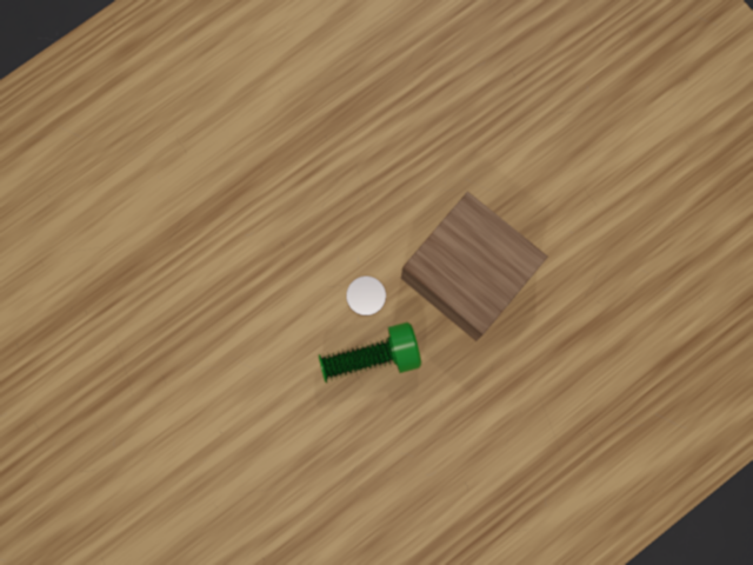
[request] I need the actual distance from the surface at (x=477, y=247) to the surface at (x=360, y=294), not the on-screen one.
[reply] 7.0 centimetres
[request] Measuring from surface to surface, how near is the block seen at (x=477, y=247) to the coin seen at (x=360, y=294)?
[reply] 1.0 centimetres
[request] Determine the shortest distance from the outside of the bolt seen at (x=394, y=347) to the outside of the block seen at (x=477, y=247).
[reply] 1.6 centimetres
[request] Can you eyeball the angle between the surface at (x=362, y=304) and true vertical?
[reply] 90 degrees
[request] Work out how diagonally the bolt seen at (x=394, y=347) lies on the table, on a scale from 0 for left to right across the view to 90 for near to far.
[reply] 15 degrees
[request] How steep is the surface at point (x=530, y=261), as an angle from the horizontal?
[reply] 0 degrees
